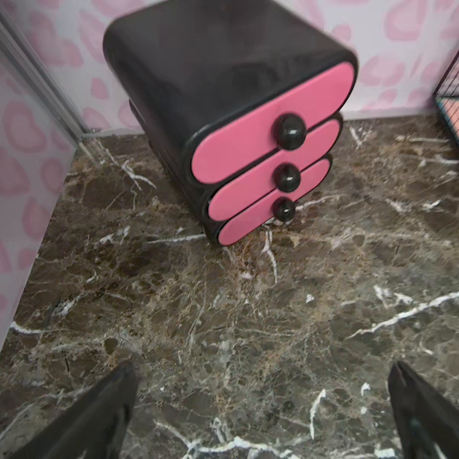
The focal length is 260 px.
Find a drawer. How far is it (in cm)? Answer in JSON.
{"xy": [252, 184], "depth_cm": 26.8}
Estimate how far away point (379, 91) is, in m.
0.454
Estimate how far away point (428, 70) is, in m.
0.426
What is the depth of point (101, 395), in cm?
7.2
